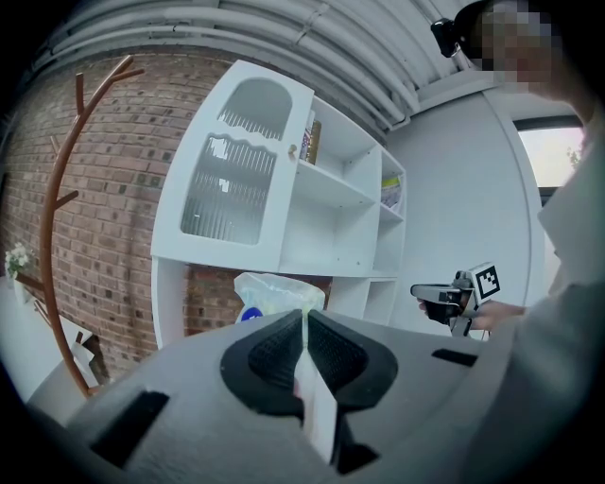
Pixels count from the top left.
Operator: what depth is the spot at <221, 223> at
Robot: 29.2 centimetres
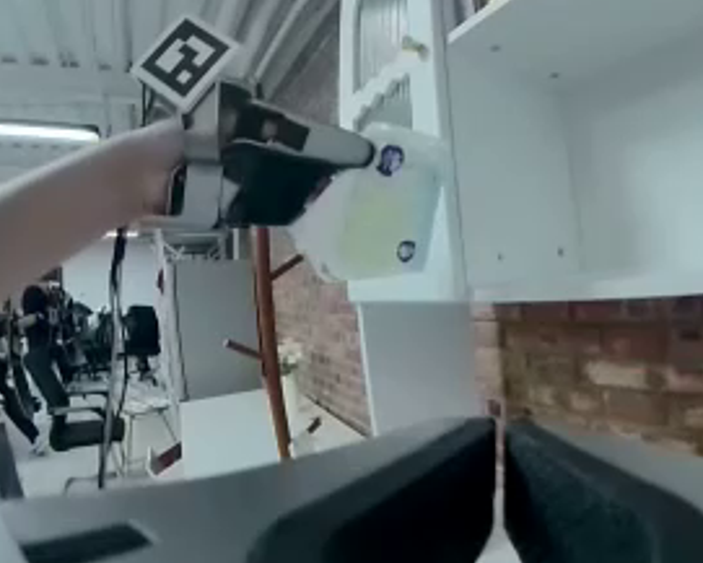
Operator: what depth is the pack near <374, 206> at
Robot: 34.0 centimetres
